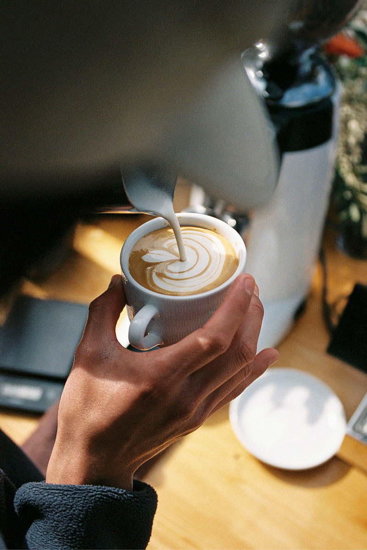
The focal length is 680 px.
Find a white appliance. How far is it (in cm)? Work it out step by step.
Pixel: (294, 189)
Endpoints: (274, 345), (307, 52)
Apparent span = √((307 - 274)² + (345 - 52)²) = 295 px
Actual span ≈ 33.2 cm
Distance from the camera = focal length · actual span / apparent span = 680 · 33.2 / 295 = 76.5 cm
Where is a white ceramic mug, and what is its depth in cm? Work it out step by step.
Pixel: (173, 308)
Endpoints: (136, 347), (219, 219)
Apparent span = √((219 - 136)² + (347 - 219)²) = 153 px
Actual span ≈ 11.5 cm
Distance from the camera = focal length · actual span / apparent span = 680 · 11.5 / 153 = 51.1 cm
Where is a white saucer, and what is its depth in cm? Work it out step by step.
Pixel: (289, 419)
Endpoints: (230, 404), (344, 434)
Apparent span = √((344 - 230)² + (434 - 404)²) = 118 px
Actual span ≈ 13.3 cm
Distance from the camera = focal length · actual span / apparent span = 680 · 13.3 / 118 = 76.6 cm
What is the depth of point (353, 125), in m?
0.91
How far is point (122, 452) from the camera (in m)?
0.51
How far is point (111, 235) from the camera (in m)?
0.89
